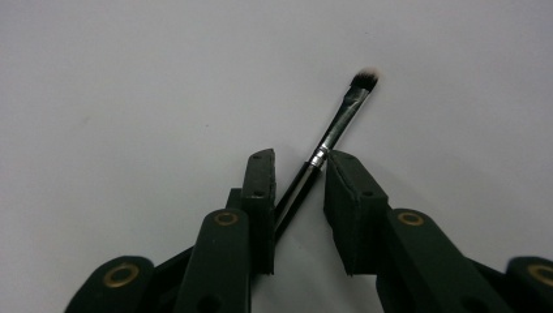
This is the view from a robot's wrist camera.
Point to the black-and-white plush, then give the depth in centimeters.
I don't see any black-and-white plush in this image.
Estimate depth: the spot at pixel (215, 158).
~11.8 cm
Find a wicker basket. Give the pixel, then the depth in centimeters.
I don't see a wicker basket.
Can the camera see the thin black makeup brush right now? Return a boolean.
True
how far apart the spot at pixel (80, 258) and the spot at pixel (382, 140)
~12.9 cm
